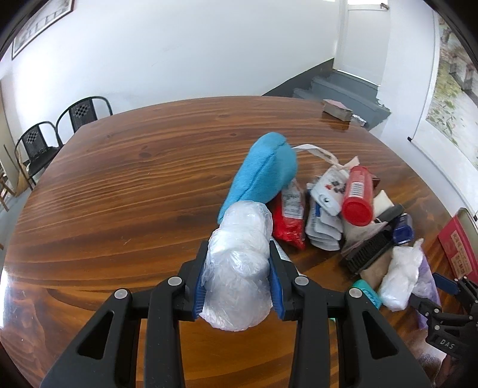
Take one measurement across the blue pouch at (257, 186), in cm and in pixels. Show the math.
Real span: about 4.0 cm
Edges: (239, 168), (271, 200)
Span in the image = sqrt((271 - 239)^2 + (200 - 168)^2) = 45 px
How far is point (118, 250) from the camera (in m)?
0.163
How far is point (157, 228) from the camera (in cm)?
18.7
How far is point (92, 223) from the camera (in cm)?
18.2
